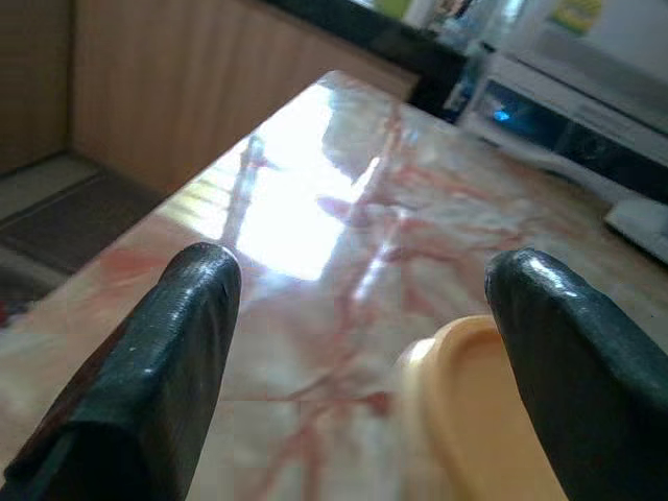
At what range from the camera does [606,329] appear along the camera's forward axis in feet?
0.221

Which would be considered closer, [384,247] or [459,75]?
[384,247]

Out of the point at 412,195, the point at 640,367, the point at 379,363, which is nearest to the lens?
the point at 640,367

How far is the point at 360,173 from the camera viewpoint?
42.7 cm

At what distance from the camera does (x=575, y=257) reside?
0.497 meters

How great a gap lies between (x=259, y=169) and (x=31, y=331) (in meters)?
0.215

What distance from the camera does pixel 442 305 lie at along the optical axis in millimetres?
296

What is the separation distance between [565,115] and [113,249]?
37.31 inches

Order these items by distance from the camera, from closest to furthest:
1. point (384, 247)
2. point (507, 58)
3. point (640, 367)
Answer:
point (640, 367) < point (384, 247) < point (507, 58)

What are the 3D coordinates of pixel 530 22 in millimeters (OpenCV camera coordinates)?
(371, -442, 824)

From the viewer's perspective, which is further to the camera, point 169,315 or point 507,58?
point 507,58

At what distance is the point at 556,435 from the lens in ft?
0.247

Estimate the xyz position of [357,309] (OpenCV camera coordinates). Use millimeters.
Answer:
(10, 37, 255)

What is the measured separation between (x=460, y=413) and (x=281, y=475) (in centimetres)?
7.0

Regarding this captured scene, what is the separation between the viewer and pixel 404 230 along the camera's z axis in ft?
1.202

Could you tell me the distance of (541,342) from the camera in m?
0.080

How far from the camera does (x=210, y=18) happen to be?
105.2 cm

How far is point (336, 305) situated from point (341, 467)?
0.098 metres

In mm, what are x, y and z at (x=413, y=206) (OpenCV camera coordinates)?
(72, -41, 418)

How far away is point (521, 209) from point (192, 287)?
552 millimetres

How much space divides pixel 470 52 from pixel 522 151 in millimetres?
314

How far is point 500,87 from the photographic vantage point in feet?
2.957
